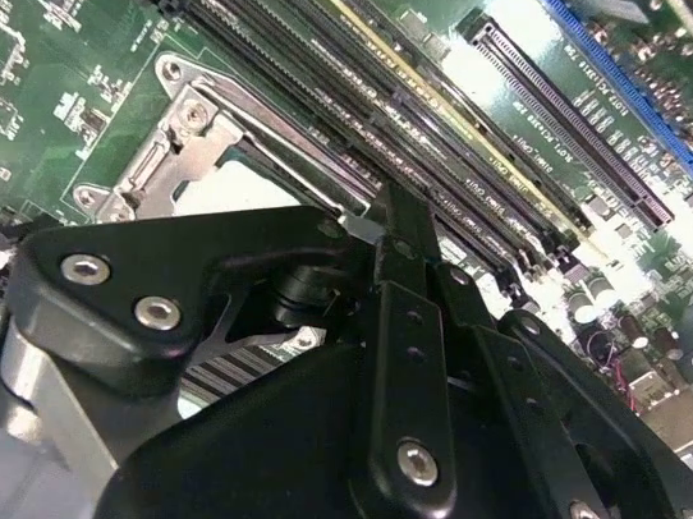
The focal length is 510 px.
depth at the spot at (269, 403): 7.3 centimetres
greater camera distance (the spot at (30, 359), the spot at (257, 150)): The spot at (257, 150)
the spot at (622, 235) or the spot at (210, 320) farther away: The spot at (622, 235)
